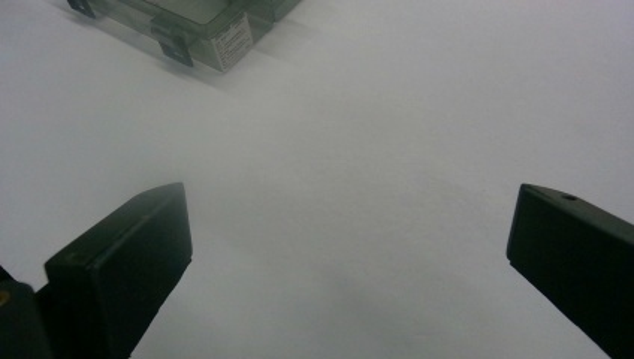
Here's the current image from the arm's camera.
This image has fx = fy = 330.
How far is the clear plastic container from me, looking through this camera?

20.4 cm

